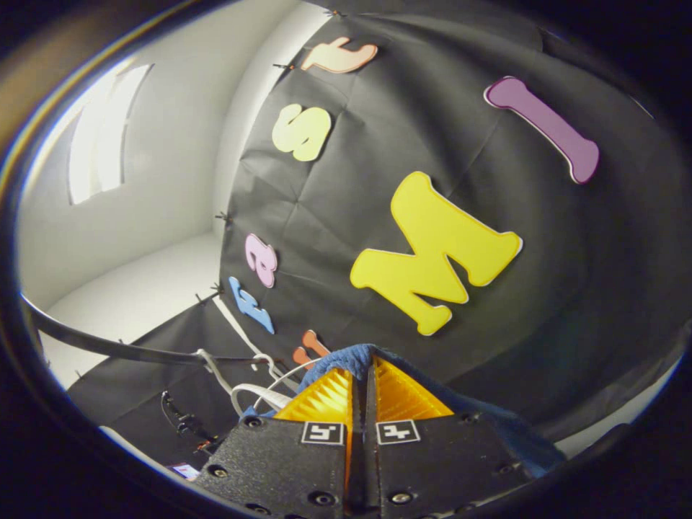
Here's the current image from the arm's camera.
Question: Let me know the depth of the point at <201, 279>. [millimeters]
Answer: About 1796mm

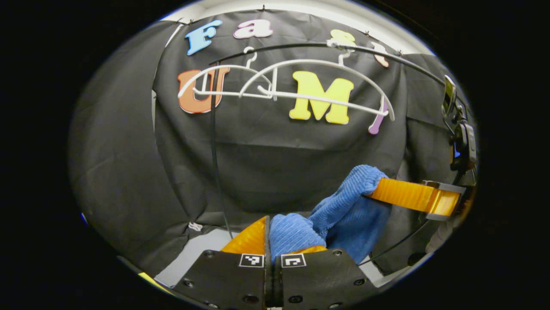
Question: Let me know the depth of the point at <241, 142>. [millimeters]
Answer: About 679mm

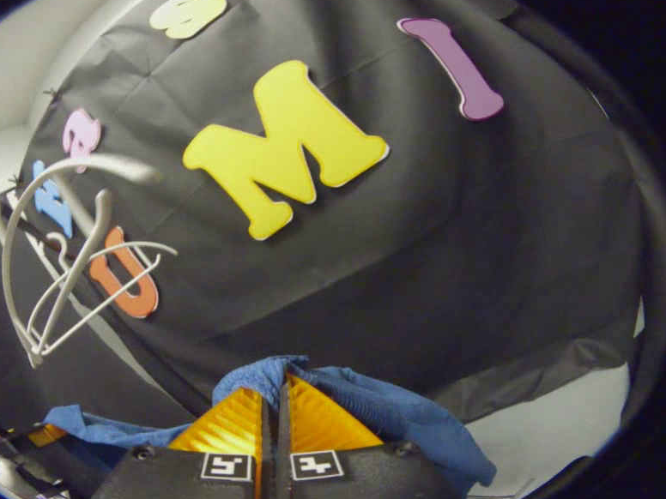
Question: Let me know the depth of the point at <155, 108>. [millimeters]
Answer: About 500mm

